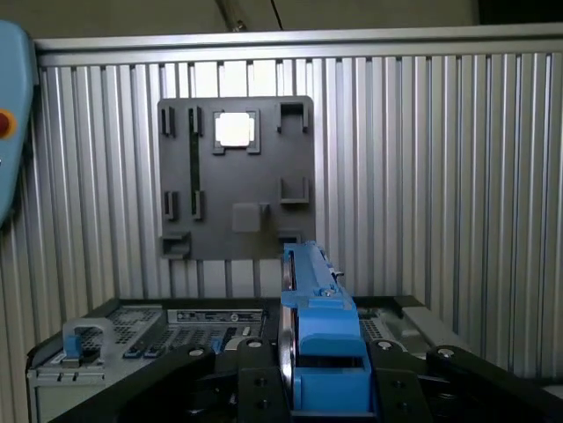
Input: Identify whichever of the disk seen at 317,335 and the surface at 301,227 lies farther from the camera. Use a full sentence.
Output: Of the two, the disk seen at 317,335 and the surface at 301,227, the farther is the surface at 301,227.
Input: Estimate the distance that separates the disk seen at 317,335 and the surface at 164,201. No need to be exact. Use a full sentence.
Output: The disk seen at 317,335 and the surface at 164,201 sit about 377 mm from each other.
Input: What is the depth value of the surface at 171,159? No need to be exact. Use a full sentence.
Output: The surface at 171,159 sits 462 mm from the camera.
